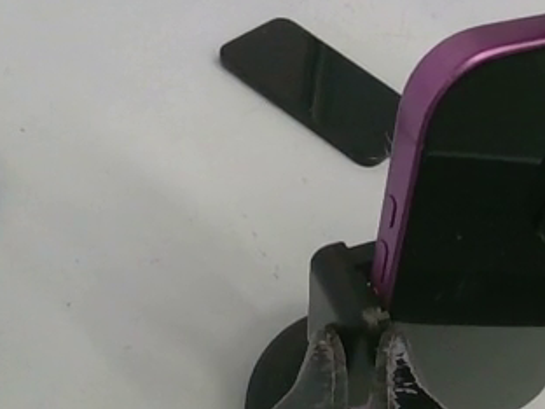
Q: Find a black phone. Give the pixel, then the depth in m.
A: 306,84, 0.489 metres
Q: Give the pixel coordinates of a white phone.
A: not in the image
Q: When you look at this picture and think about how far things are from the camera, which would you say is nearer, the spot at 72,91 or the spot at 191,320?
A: spot at 191,320
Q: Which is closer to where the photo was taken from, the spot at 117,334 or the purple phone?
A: purple phone
